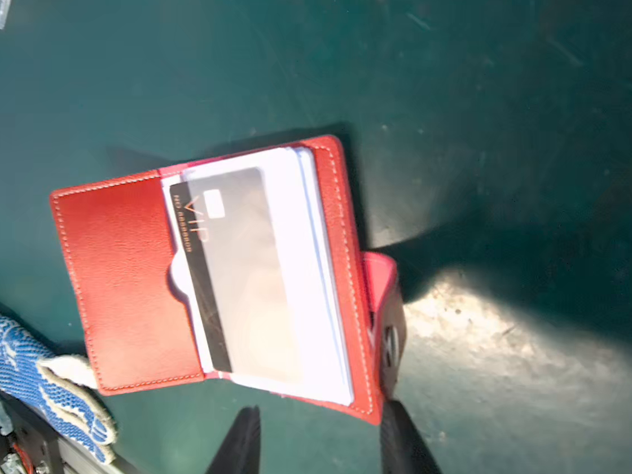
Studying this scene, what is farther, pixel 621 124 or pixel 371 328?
pixel 371 328

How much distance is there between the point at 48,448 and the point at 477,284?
41.1cm

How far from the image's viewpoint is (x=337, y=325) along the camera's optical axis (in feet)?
0.46

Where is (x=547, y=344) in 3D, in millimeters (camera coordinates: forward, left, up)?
(116, -68, -29)

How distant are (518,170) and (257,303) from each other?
0.336 feet

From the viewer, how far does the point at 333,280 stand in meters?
0.14

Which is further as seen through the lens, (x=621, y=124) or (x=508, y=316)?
(x=508, y=316)

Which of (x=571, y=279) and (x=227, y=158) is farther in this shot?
(x=227, y=158)

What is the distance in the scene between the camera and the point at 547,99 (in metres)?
0.10

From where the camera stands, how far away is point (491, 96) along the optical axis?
10.6cm

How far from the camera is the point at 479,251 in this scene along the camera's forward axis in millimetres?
118

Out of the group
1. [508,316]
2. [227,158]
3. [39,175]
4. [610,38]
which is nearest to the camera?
[610,38]

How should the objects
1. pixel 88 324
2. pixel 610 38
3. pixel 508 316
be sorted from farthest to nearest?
pixel 88 324 → pixel 508 316 → pixel 610 38

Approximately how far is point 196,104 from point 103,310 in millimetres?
103

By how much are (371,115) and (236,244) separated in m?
0.07

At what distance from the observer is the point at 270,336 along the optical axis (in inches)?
6.14

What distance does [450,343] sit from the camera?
131 millimetres

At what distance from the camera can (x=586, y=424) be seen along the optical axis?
0.382 feet

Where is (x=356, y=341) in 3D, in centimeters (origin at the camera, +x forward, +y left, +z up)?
(13.9, -1.4, -3.5)

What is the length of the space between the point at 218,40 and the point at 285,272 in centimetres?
9.0

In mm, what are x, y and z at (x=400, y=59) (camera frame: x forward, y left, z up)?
(115, -26, 51)

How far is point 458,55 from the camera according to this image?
10.8 cm
